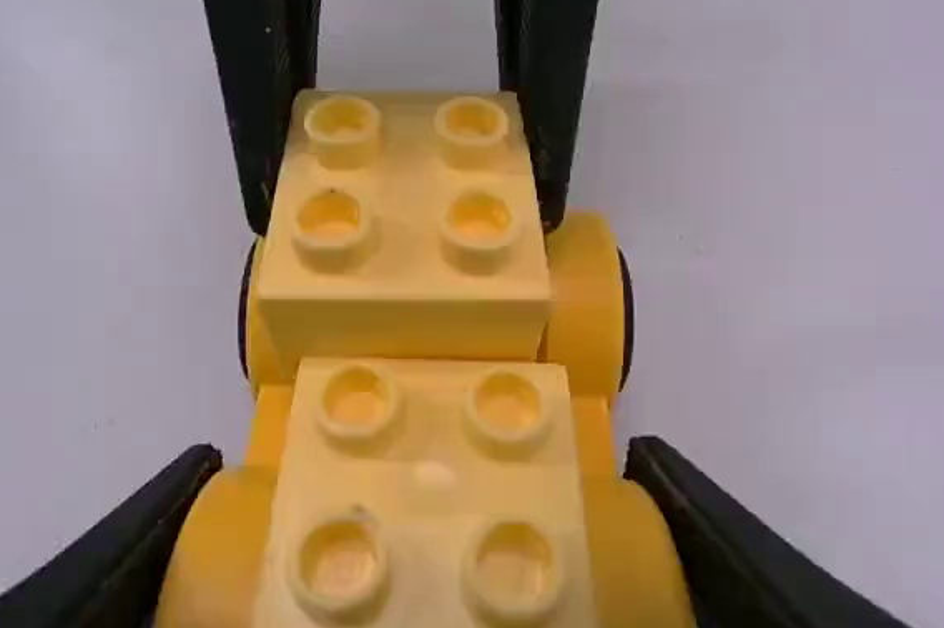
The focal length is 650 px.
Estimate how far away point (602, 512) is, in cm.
7.1
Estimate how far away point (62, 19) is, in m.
0.208
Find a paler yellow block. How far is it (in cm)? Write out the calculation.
Pixel: (429, 499)
Endpoints: (276, 495), (580, 495)
Size in pixels = 580 - 276 = 304 px
True size ~ 3.1 cm
Distance from the camera = focal length * true size / size in pixels = 650 * 3.1 / 304 = 6.6 cm
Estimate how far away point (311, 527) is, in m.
0.062
